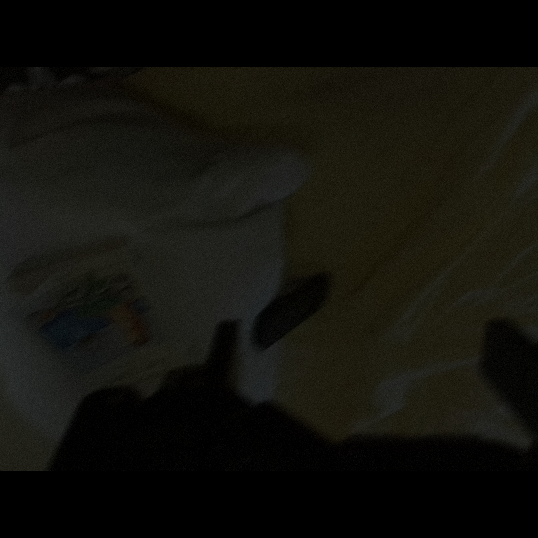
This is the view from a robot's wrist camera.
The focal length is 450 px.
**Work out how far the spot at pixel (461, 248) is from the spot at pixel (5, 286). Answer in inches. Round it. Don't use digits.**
twenty inches

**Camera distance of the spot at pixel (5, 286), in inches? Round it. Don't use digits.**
nineteen inches

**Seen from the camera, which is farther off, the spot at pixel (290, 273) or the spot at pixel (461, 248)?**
the spot at pixel (290, 273)

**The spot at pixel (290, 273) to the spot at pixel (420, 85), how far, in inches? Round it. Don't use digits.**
twelve inches

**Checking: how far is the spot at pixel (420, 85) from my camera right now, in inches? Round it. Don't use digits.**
twenty inches

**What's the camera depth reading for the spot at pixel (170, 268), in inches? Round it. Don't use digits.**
nineteen inches

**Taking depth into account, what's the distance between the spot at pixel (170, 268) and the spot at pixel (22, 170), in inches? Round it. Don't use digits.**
seven inches

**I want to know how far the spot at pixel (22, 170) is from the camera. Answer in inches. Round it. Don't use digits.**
eighteen inches

